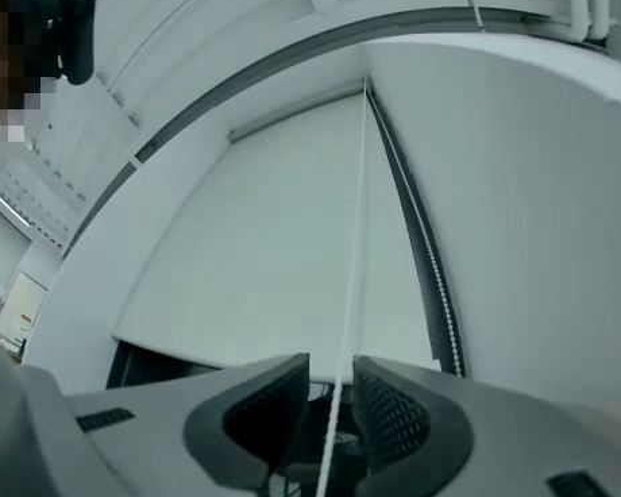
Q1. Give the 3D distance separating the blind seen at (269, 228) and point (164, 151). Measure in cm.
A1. Around 62.2 centimetres.

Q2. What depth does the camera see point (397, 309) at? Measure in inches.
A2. Around 8.9 inches.

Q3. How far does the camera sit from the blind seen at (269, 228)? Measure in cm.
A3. Around 40.7 centimetres.

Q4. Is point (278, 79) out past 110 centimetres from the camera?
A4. No.

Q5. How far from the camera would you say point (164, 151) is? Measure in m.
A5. Around 0.645 metres.

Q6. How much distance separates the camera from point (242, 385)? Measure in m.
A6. Around 0.065 metres.

